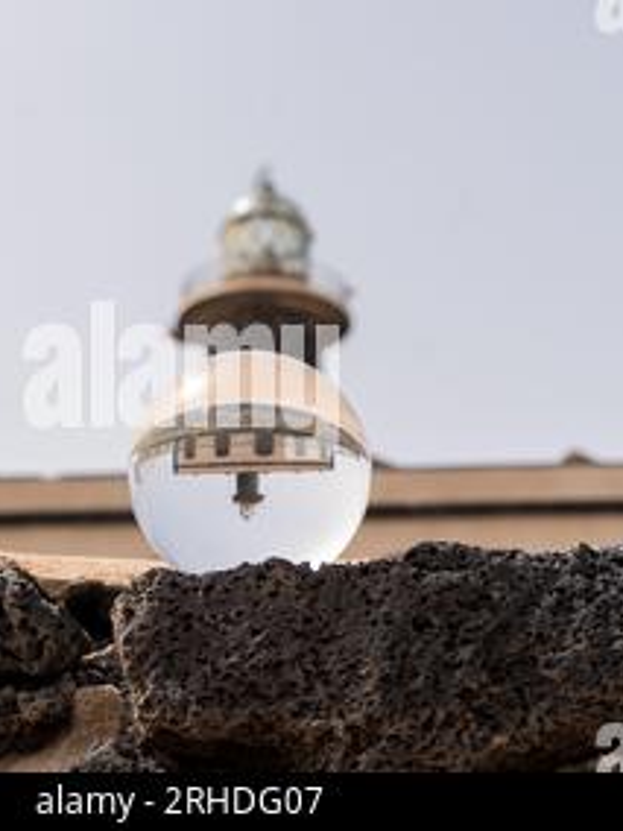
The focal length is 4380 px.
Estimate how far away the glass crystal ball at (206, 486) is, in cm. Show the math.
Edge pixels: (128, 468), (372, 468)
Physical size ≈ 7.9 cm
Apparent size = 372 − 128 = 244 px
Distance from the camera = focal length × physical size ÷ apparent size = 4380 × 7.9 ÷ 244 = 141.8 cm
